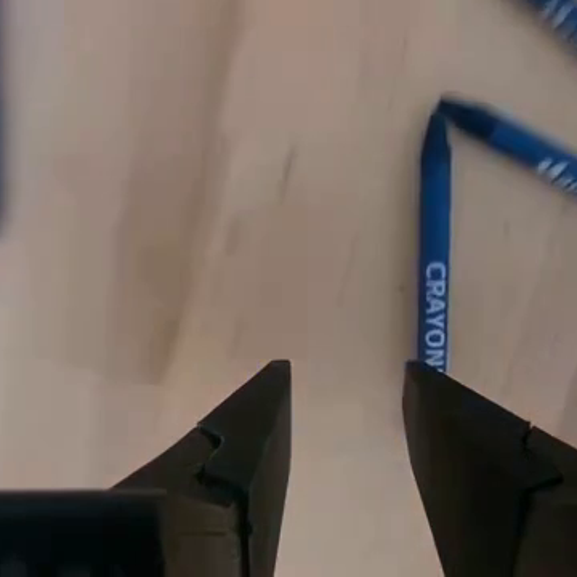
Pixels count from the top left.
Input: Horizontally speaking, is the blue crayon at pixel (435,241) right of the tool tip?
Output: yes
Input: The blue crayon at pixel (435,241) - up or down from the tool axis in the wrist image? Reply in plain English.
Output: To point straight at the blue crayon at pixel (435,241), the robot's hand shifts in its camera picture up.
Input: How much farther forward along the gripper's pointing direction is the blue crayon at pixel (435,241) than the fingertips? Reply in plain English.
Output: Moving straight along its axis, the tool tip reaches the level of the blue crayon at pixel (435,241) after 3 cm.
